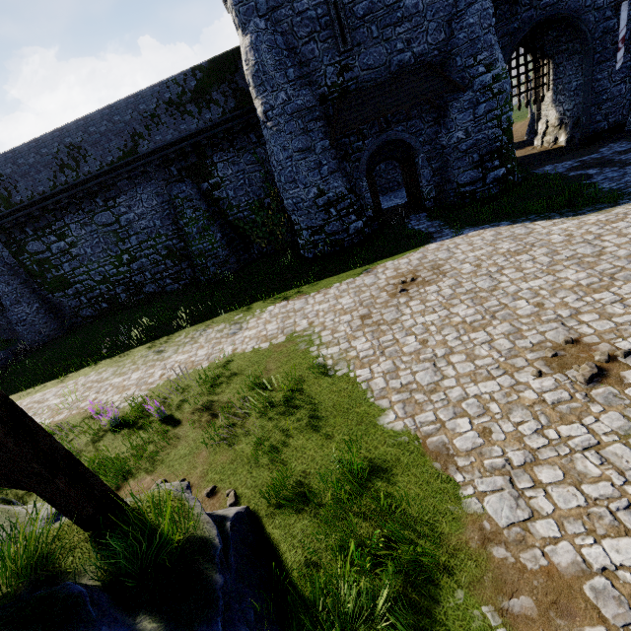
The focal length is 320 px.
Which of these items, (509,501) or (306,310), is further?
(306,310)

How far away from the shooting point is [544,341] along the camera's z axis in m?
6.44

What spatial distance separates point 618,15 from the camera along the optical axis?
16.5 meters

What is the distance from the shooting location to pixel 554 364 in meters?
5.90

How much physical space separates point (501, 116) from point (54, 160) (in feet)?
76.2

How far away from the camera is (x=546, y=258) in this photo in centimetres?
891

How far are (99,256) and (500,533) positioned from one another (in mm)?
24119

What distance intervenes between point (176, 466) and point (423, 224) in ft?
47.7

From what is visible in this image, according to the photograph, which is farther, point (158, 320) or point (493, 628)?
point (158, 320)

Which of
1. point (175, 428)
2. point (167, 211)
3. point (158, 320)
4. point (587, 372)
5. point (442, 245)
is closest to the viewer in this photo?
point (587, 372)

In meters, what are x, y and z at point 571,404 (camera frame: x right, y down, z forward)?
(4.18, 1.46, 5.15)

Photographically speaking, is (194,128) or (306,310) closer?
(306,310)

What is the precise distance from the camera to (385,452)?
559 cm

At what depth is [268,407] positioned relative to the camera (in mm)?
7391

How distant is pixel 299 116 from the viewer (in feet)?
47.3

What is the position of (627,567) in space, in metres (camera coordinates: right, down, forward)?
(3.40, 2.74, 3.44)

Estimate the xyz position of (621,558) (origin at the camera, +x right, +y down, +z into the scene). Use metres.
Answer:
(3.40, 2.70, 3.51)

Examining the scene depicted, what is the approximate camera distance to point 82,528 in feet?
12.6

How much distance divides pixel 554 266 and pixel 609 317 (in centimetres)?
253

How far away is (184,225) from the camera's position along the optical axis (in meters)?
18.8

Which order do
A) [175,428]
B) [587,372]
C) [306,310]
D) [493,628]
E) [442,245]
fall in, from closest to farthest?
1. [493,628]
2. [587,372]
3. [175,428]
4. [306,310]
5. [442,245]

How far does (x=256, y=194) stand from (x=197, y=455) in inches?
637

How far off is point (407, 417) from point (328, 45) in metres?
15.8
